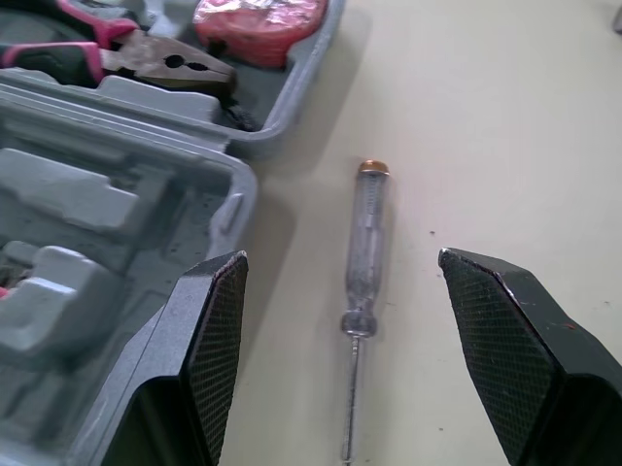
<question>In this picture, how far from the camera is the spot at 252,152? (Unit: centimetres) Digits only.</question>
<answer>15.0</answer>
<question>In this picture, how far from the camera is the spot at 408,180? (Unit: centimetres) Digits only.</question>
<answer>15.9</answer>
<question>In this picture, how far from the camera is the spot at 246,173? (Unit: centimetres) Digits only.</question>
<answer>13.7</answer>
